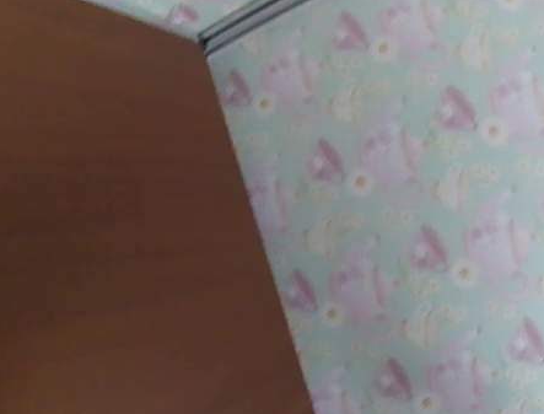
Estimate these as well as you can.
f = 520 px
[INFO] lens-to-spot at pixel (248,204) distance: 28 in
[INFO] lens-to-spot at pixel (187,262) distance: 21 in
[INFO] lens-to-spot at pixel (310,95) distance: 29 in
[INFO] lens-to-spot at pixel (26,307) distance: 14 in
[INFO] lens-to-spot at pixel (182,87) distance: 26 in
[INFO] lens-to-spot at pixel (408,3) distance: 26 in
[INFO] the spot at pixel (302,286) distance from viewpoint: 30 in
